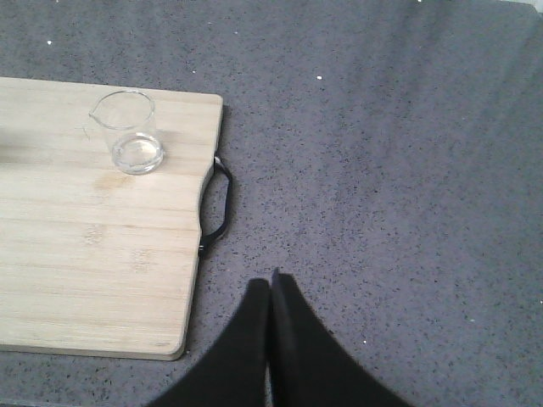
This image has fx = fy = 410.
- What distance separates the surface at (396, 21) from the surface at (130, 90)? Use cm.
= 40
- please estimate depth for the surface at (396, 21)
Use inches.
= 24
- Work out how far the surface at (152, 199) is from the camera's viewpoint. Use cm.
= 36
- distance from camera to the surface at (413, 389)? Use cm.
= 30
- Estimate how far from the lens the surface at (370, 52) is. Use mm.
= 555
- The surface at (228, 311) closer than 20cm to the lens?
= no
